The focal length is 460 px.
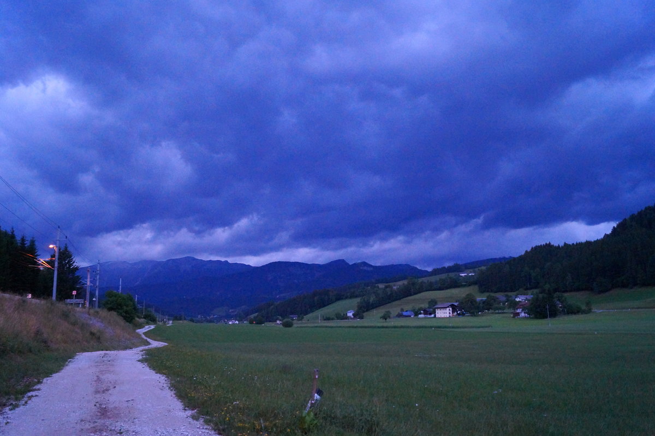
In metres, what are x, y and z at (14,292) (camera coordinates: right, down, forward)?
(-43.64, 10.35, 64.50)

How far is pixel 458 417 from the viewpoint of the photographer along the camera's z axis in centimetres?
1402

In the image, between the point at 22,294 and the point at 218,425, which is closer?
the point at 218,425

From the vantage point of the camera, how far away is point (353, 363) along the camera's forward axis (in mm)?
29734

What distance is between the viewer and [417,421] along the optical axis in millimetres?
12977

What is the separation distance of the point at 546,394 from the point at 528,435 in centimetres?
682

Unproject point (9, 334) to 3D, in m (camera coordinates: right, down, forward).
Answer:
(-15.32, 5.63, 22.30)

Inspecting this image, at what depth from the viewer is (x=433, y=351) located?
43250 mm

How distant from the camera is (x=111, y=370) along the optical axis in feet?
64.1

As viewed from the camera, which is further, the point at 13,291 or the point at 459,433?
the point at 13,291

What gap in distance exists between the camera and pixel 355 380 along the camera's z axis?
2061 centimetres

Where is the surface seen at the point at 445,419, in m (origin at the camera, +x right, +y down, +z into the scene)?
(3.49, 5.98, 13.73)

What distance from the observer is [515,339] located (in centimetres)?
5819

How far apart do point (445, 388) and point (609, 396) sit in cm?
600

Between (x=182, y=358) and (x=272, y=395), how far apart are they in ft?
46.0

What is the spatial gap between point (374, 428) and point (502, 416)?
544cm

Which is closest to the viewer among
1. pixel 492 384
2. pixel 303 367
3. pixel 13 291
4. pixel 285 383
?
pixel 285 383

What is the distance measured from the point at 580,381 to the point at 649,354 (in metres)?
16.4

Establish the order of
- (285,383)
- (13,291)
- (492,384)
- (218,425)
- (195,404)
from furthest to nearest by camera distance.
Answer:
(13,291) > (492,384) > (285,383) > (195,404) > (218,425)

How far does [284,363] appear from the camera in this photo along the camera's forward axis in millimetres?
25969

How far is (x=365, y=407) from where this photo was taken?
41.3 feet

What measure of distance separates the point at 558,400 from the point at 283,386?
1006cm

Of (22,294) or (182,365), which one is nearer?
(182,365)
